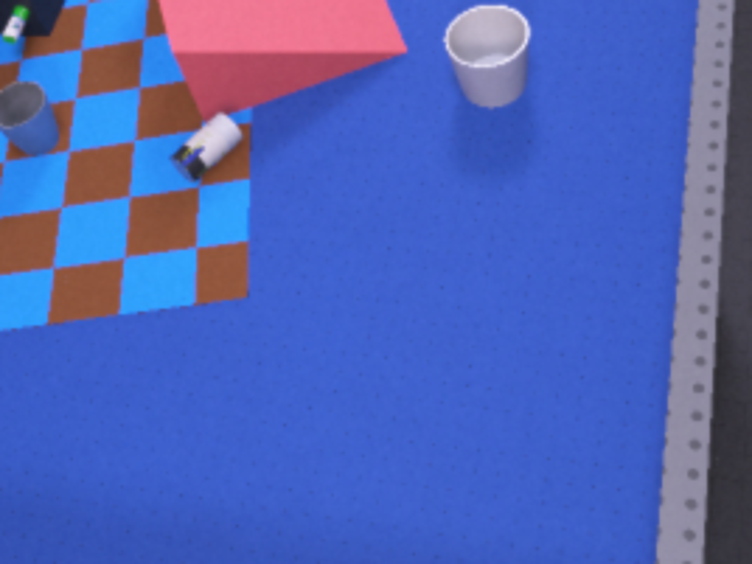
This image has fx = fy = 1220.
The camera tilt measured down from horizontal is 57 degrees.
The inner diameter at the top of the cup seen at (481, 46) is 55 millimeters.
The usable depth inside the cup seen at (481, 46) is 46 millimeters.
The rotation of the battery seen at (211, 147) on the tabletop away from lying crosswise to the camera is 46 degrees.
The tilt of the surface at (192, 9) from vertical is 64 degrees.
